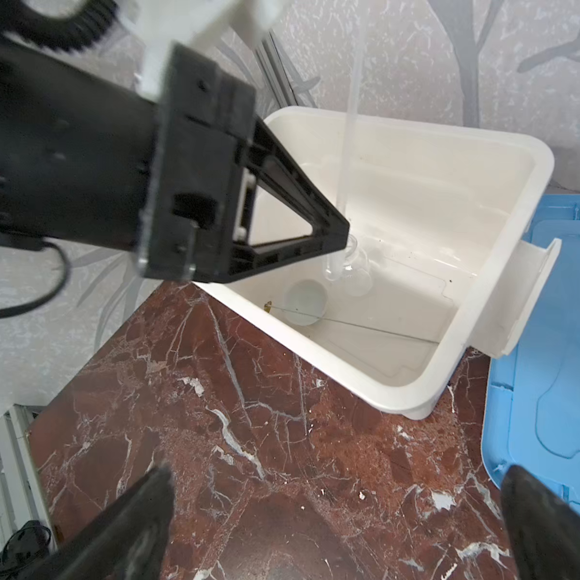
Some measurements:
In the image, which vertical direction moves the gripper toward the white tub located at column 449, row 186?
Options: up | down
up
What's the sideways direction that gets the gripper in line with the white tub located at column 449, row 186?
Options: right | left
right
